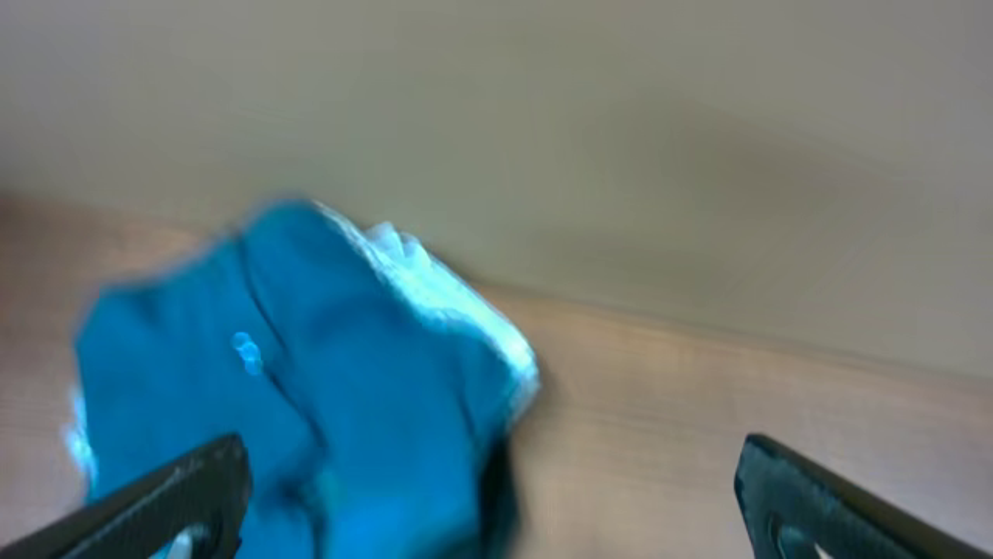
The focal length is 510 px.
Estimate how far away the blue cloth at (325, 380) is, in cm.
32.7
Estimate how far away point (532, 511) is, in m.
0.383
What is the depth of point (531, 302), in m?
0.460
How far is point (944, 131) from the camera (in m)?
0.231
